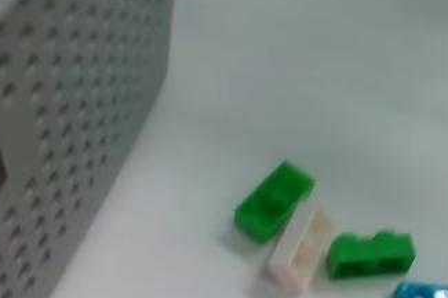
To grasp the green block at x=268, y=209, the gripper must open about 0.7 inches.
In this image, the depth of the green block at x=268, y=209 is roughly 12.9 inches.
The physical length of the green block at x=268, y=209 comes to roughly 1.4 inches.
